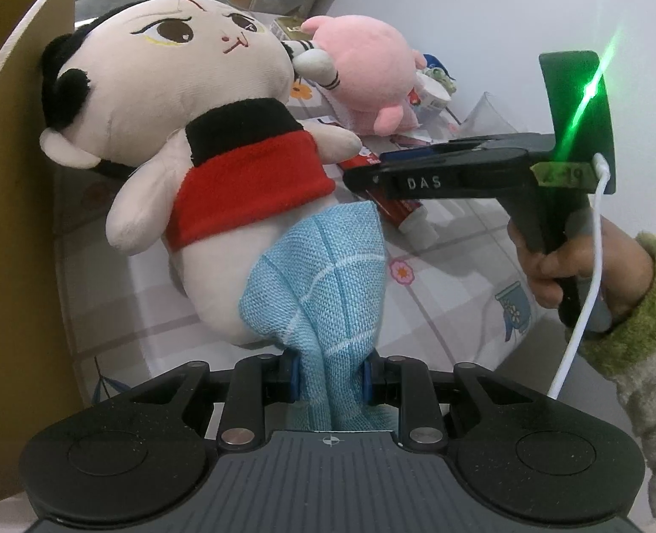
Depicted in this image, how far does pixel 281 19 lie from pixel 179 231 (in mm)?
339

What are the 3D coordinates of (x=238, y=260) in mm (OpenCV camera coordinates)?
(-38, -3, 132)

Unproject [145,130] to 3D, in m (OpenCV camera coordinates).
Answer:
(-0.078, -0.058, 0.111)

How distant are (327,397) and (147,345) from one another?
97 mm

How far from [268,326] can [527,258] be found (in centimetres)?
15.9

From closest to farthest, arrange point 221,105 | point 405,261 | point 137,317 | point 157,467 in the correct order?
point 157,467 < point 221,105 < point 137,317 < point 405,261

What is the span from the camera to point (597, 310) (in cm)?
14.5

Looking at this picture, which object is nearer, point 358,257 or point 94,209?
point 358,257

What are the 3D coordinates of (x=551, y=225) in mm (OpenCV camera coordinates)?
(125, -23, 146)

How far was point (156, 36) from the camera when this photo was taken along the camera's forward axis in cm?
10.0

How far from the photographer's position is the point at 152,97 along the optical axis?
0.105 m

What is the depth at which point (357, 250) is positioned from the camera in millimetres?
120

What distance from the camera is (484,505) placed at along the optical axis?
39 mm

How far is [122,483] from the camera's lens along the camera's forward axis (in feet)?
0.132

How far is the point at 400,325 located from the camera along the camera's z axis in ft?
0.667

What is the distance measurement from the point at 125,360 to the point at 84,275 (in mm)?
55

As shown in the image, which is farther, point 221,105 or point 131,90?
point 221,105

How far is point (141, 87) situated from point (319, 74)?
0.133 metres

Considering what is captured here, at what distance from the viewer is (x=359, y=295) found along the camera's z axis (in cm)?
11.5

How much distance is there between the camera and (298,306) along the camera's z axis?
117 mm

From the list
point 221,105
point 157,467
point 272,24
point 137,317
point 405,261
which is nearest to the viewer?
point 157,467

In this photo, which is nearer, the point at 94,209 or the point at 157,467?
the point at 157,467

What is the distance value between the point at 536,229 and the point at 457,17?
1.430 feet
